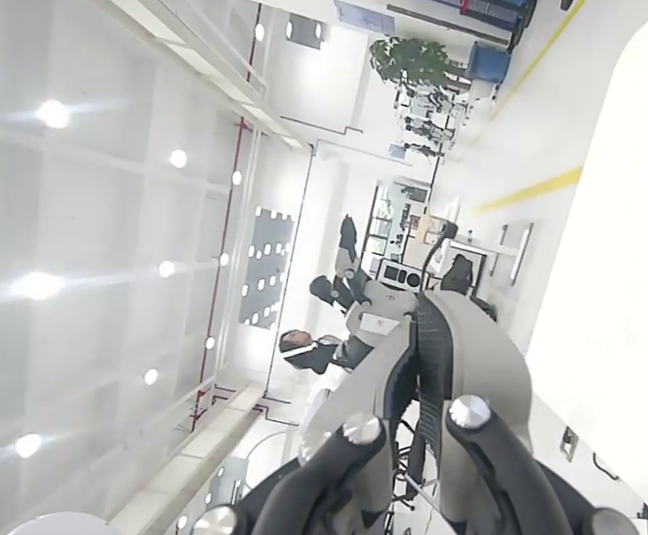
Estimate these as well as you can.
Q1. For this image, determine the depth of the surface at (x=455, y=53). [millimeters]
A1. 4985

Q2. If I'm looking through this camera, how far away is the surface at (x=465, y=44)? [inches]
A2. 187.8

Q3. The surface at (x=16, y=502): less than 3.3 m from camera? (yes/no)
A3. No

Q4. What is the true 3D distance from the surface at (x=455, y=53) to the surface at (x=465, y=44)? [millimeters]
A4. 221

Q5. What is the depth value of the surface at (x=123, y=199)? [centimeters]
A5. 591.1

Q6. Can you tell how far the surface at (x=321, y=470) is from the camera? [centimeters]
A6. 7.6

